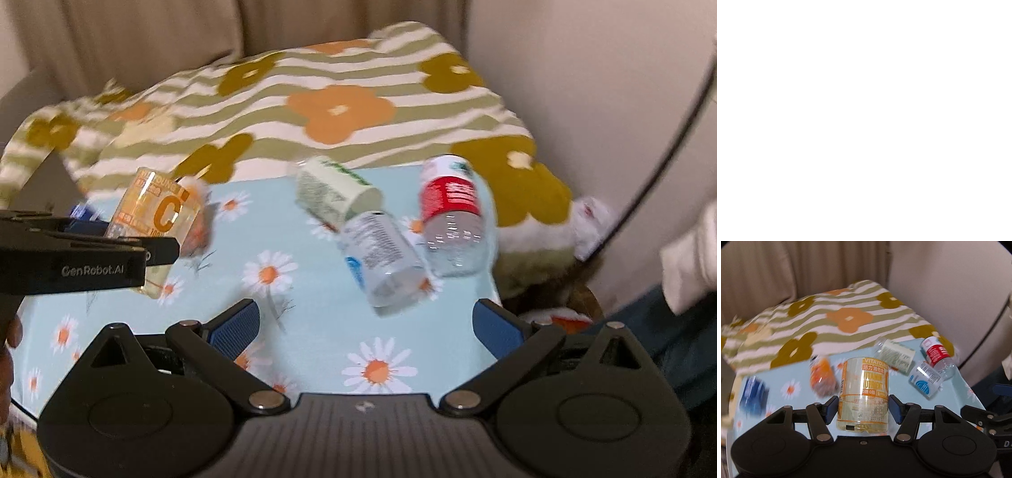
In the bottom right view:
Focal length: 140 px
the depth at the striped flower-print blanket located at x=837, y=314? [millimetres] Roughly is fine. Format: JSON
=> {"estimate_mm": 834}
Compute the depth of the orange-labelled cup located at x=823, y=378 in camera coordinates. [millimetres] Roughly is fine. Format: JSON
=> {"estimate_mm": 281}
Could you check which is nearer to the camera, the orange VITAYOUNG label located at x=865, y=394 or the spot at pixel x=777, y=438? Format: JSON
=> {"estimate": "spot at pixel x=777, y=438"}
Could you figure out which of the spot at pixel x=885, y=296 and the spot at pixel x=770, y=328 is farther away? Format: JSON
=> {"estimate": "spot at pixel x=885, y=296"}
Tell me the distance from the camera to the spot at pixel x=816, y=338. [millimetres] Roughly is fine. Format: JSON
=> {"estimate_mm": 667}
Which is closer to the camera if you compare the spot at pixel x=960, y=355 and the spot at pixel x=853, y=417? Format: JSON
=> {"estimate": "spot at pixel x=853, y=417"}
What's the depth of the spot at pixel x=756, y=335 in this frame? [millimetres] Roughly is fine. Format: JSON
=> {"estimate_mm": 732}
